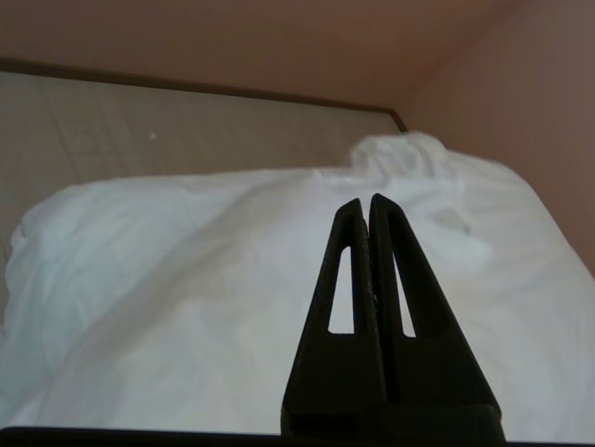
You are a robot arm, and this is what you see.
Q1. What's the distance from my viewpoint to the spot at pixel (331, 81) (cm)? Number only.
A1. 185.1

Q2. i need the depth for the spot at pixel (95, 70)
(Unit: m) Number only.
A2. 1.243

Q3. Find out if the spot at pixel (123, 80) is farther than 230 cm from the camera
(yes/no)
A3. No.

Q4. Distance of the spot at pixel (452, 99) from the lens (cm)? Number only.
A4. 225.3

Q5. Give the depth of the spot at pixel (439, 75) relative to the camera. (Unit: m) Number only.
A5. 2.273

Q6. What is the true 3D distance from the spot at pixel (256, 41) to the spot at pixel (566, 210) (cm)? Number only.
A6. 169.5

